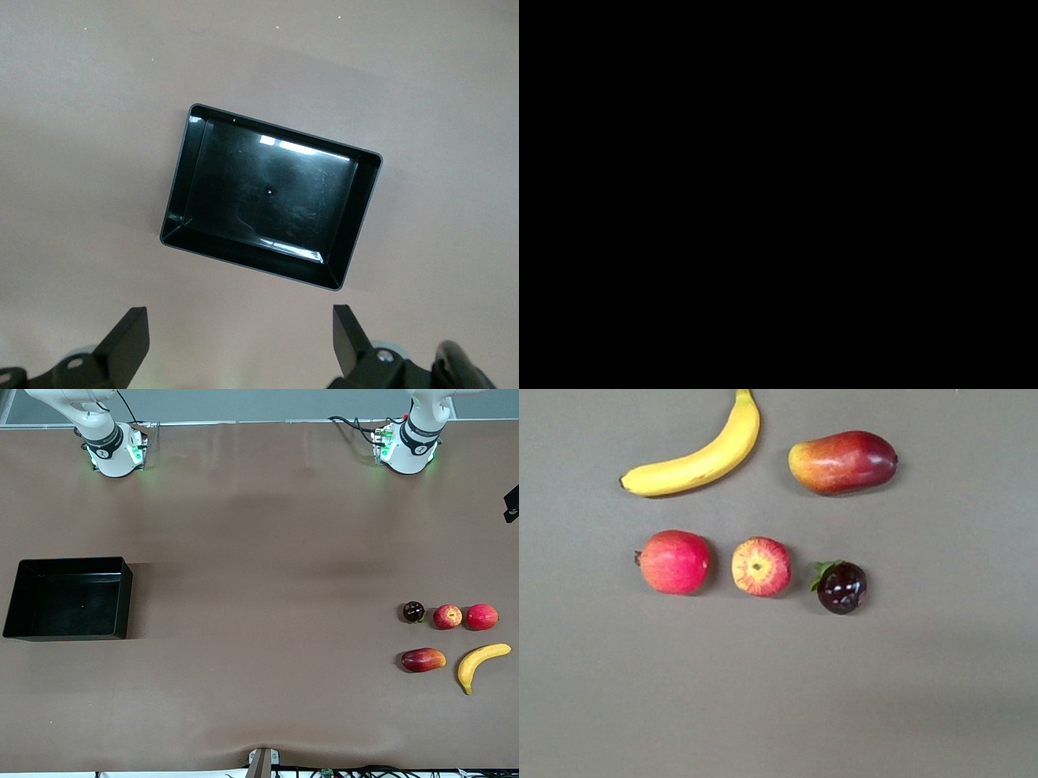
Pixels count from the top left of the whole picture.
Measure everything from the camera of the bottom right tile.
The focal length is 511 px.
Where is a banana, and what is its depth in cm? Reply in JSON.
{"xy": [698, 453], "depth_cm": 59.2}
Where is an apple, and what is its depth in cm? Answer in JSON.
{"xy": [761, 567], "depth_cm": 57.0}
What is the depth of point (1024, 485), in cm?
60.4
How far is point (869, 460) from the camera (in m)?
0.559
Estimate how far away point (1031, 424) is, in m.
0.595
